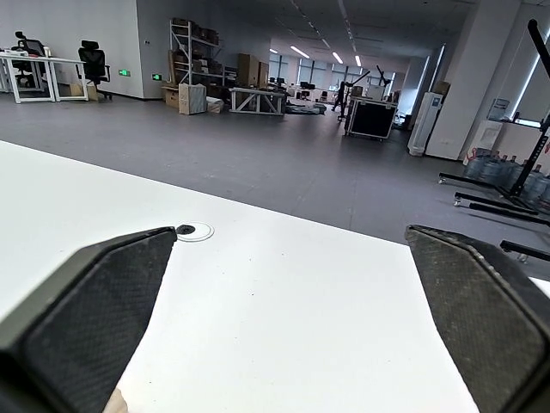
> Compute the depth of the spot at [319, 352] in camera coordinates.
Approximately 254 mm
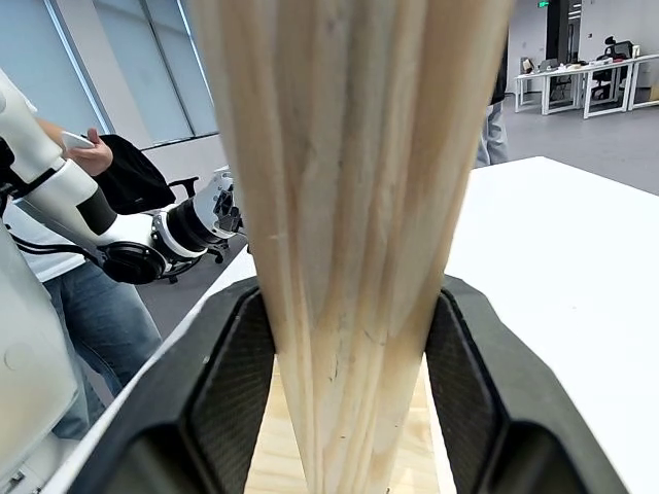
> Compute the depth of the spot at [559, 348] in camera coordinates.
Approximately 251 mm
